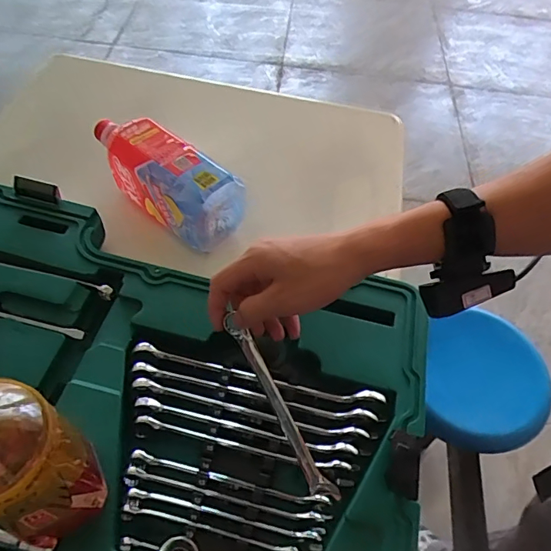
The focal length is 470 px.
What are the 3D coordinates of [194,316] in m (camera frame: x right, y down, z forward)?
(-0.078, 0.040, 0.453)

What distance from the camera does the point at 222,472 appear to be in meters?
0.39

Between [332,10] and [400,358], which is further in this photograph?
[332,10]

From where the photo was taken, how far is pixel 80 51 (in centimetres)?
224.4

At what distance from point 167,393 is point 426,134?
5.713 ft

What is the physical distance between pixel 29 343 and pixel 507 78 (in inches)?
94.62

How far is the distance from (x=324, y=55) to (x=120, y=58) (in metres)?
0.95

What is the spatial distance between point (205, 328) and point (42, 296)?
166 mm

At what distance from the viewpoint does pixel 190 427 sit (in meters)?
0.41

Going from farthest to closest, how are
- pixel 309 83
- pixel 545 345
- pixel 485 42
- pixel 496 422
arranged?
pixel 485 42 → pixel 309 83 → pixel 545 345 → pixel 496 422

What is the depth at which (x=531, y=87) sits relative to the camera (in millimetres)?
2159

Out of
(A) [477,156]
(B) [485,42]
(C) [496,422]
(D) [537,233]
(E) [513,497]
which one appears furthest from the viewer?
(B) [485,42]

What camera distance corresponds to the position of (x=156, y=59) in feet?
7.05

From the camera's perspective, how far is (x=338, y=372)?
0.44 metres

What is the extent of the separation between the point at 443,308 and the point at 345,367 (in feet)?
0.36

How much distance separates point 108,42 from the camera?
223.6cm

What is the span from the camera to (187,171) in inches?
19.77

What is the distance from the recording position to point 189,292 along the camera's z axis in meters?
0.47

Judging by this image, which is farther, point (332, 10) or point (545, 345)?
point (332, 10)

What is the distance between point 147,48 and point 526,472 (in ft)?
7.36

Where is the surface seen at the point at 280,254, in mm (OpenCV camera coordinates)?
(4, -16, 362)

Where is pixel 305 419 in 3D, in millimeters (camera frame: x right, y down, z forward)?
(27, 129, 421)

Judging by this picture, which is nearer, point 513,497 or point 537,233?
point 537,233
